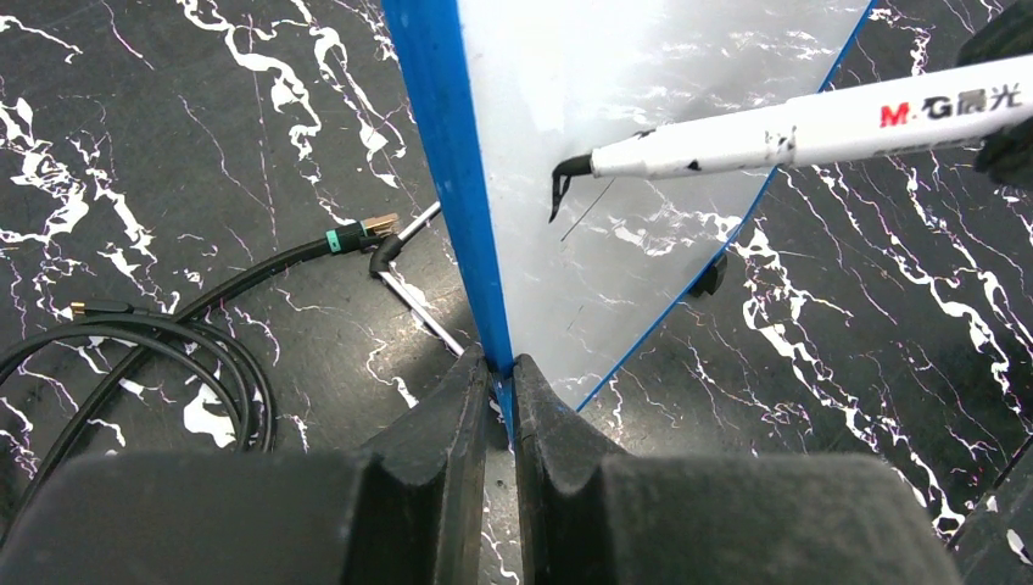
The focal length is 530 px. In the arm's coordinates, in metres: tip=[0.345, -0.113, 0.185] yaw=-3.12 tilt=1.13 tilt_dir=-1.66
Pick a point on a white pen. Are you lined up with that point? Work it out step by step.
White pen: at (934, 110)
Spot straight below the gripper: (498, 360)
Error right in the image ≈ 0.035 m
Error up in the image ≈ 0.020 m
Image right, in the arm's axes = (cos(yaw), sin(yaw)) = (cos(-3.12), sin(-3.12)) = (-1.000, -0.022)
Image up, in the arm's axes = (-sin(yaw), cos(yaw)) = (0.022, -1.000)
Move = error right × image right + error up × image up = 0.035 × (-1.000, -0.022) + 0.020 × (0.022, -1.000) = (-0.035, -0.021) m
New position = tip + move = (0.345, -0.113) + (-0.035, -0.021) = (0.310, -0.134) m
Distance to move = √((-0.035)² + (-0.021)²) = 0.041 m
Lined up (within 0.02 m)? 0.041 ≥ 0.02, so no
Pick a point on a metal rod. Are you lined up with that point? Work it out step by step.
Metal rod: at (389, 279)
Spot straight below the gripper: (498, 360)
Error right in the image ≈ -0.032 m
Error up in the image ≈ 0.066 m
Image right, in the arm's axes = (cos(yaw), sin(yaw)) = (cos(-3.12), sin(-3.12)) = (-1.000, -0.022)
Image up, in the arm's axes = (-sin(yaw), cos(yaw)) = (0.022, -1.000)
Move = error right × image right + error up × image up = -0.032 × (-1.000, -0.022) + 0.066 × (0.022, -1.000) = (0.033, -0.065) m
New position = tip + move = (0.345, -0.113) + (0.033, -0.065) = (0.378, -0.178) m
Distance to move = √(0.033² + (-0.065)²) = 0.073 m
Lined up (within 0.02 m)? 0.073 ≥ 0.02, so no
